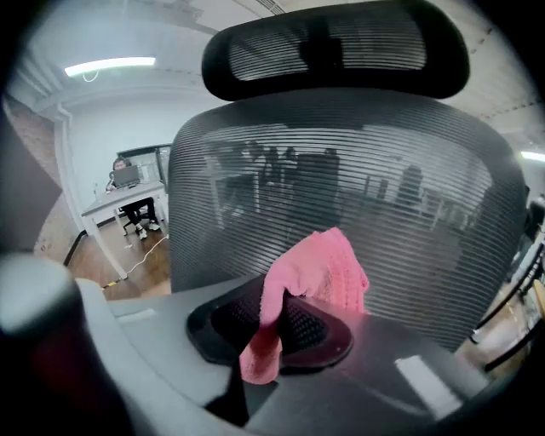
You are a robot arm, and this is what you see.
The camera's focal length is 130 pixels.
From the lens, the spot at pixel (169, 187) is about 193 millimeters away.
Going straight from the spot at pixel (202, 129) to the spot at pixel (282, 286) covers 234 millimeters.
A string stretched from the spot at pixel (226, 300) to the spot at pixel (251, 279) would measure 31 millimeters.
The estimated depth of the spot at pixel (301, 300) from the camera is 78 millimeters.
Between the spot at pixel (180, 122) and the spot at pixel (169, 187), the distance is 3480 millimeters.
